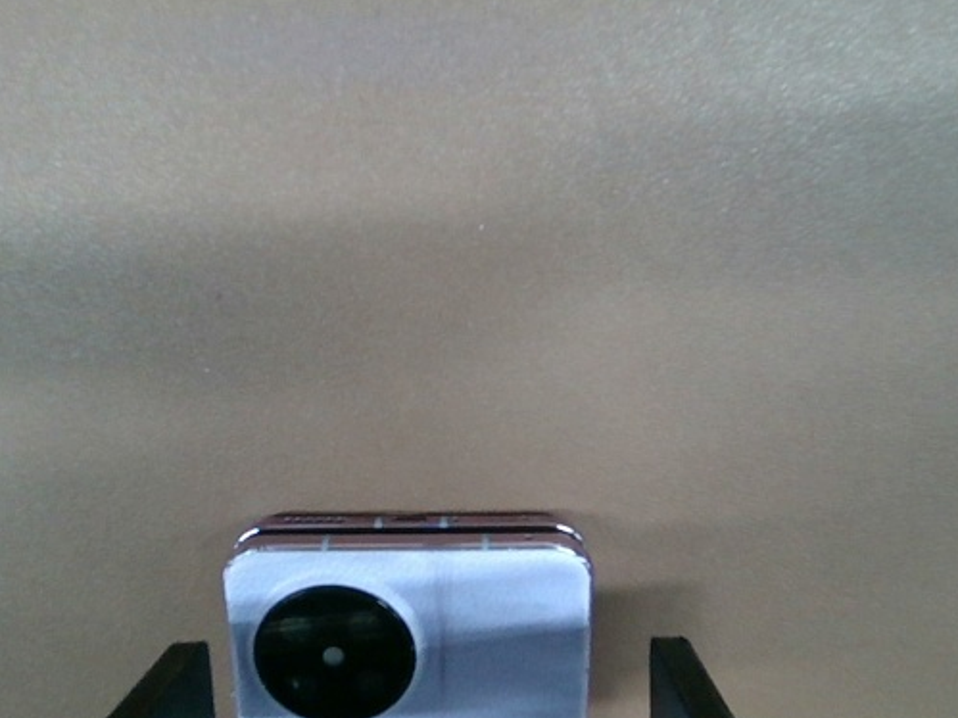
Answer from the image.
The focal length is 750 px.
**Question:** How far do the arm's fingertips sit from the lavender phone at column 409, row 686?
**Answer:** 1.6 cm.

